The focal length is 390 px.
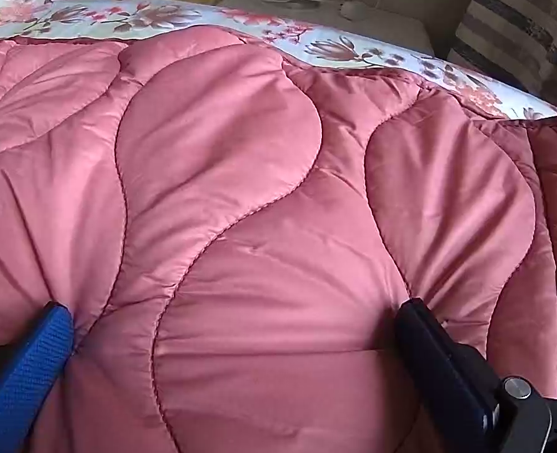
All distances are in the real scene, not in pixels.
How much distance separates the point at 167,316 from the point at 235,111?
81mm

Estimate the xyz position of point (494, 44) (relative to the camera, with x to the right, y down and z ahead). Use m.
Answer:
(0.445, -0.351, 0.623)

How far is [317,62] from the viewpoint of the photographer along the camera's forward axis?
30.7 centimetres

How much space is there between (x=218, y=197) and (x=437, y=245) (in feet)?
0.246

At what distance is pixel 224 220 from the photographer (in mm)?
116

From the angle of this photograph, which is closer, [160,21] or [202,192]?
[202,192]

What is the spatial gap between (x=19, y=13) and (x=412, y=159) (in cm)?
49.8

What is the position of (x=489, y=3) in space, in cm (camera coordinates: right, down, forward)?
(44.6, -43.6, 60.0)

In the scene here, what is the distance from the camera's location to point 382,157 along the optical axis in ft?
0.462

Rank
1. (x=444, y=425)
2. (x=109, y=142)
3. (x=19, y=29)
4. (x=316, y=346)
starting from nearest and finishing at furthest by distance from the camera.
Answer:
1. (x=444, y=425)
2. (x=316, y=346)
3. (x=109, y=142)
4. (x=19, y=29)

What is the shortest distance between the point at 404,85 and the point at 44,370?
0.613 ft

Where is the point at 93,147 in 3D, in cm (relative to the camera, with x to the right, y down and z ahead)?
(-6.7, -2.8, 12.6)

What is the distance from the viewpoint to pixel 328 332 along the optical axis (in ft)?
0.344

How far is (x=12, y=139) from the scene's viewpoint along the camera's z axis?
126mm

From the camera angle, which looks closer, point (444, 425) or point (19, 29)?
point (444, 425)

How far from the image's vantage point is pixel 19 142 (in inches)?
4.95

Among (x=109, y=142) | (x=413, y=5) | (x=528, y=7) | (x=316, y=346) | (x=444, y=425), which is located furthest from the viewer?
(x=413, y=5)

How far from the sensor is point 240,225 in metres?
0.116

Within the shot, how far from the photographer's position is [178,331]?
9.7 cm

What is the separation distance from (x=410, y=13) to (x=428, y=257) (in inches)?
40.76

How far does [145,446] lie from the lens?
0.259 ft

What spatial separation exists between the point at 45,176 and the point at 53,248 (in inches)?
1.10

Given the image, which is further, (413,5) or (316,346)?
(413,5)
